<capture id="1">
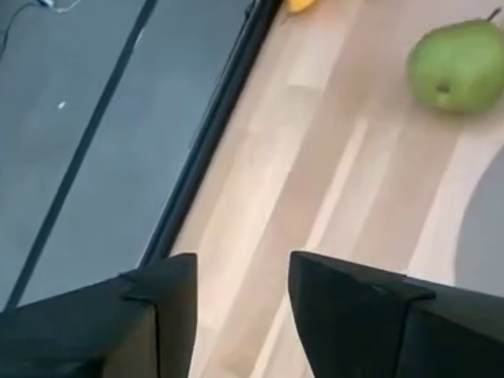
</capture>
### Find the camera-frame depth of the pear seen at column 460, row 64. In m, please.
0.380

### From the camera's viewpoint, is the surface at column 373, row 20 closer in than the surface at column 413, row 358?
No

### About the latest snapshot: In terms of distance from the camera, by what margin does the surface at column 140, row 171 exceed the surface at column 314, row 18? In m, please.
1.014

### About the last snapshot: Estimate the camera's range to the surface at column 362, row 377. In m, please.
0.077

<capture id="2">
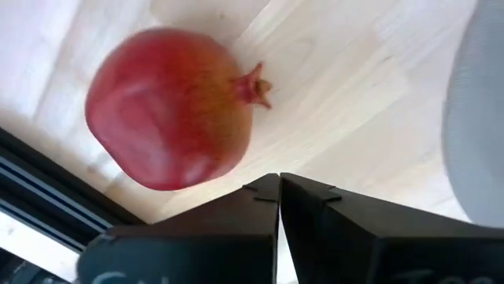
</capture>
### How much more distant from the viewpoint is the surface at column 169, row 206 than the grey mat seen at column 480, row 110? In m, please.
0.091

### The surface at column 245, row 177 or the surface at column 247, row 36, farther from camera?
surface at column 245, row 177

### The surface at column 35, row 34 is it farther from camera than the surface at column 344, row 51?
Yes

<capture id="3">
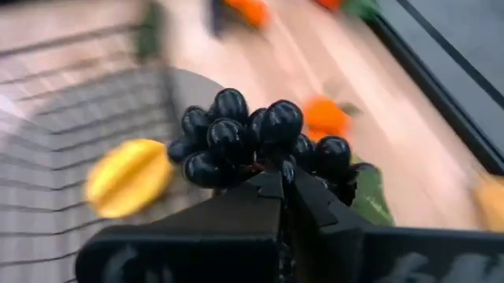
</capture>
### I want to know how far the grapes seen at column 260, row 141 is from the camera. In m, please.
0.128

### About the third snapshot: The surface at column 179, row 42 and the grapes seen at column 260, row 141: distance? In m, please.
0.391

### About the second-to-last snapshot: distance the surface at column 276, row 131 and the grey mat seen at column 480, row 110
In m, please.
0.120

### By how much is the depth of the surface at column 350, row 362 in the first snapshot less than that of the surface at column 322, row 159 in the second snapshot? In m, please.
0.102

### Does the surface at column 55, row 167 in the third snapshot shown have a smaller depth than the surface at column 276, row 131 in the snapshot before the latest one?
No

